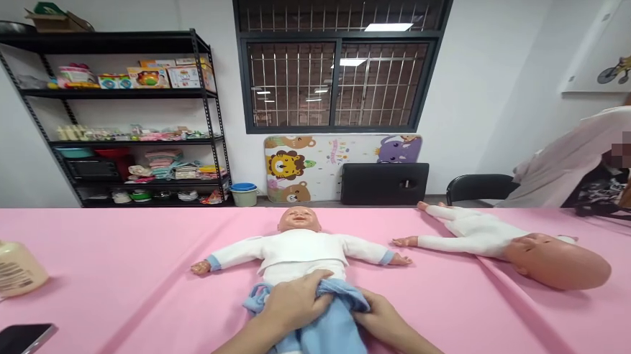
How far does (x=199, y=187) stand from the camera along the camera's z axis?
2.227m

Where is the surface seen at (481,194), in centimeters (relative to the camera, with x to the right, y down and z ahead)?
(88.0, 13.8, 134.8)

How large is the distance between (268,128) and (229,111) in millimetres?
409

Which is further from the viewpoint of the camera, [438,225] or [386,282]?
[438,225]

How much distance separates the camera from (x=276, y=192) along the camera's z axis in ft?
7.674

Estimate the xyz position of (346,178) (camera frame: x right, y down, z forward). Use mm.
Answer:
(313, 38, 2510)

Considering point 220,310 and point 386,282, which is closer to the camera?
point 220,310

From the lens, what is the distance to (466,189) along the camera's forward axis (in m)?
1.362

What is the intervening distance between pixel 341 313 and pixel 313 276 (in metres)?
0.074

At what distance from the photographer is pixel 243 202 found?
226.5 cm

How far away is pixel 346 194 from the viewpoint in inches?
102.07

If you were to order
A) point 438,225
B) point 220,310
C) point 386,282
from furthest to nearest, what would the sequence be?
point 438,225 → point 386,282 → point 220,310

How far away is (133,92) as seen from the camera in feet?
6.242

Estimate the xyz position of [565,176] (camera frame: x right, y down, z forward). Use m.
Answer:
(0.964, 0.012, 1.036)

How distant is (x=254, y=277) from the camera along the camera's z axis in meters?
0.448

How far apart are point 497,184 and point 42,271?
1786 millimetres

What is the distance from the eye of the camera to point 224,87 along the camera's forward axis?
7.161 feet

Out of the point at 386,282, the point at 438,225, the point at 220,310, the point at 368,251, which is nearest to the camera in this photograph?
the point at 220,310

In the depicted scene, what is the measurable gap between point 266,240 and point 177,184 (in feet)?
7.169

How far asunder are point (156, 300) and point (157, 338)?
97 mm

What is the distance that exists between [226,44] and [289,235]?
234.8cm

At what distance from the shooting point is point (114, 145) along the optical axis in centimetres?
201.1
